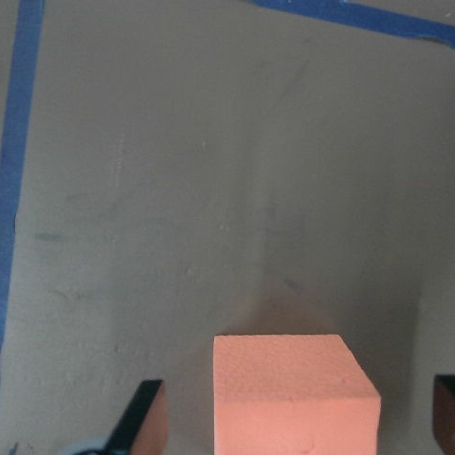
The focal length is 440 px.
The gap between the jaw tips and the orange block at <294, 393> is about 0.5 centimetres.
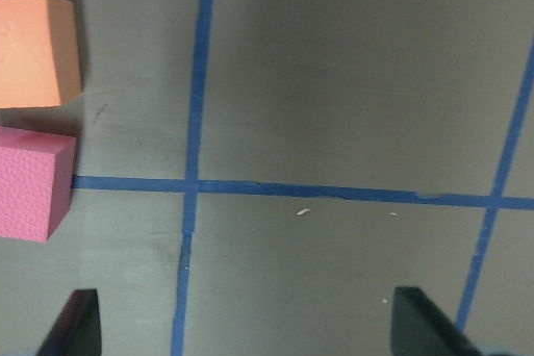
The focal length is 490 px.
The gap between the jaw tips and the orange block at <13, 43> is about 20.0 centimetres.
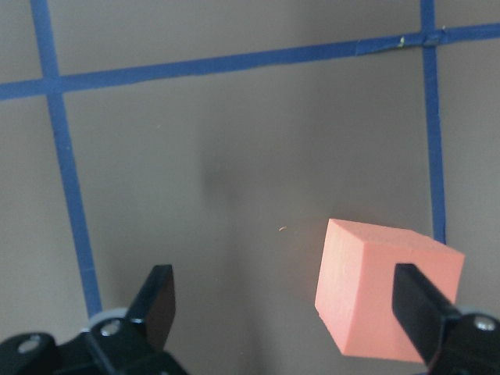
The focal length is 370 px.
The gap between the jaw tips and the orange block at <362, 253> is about 6.7 centimetres.
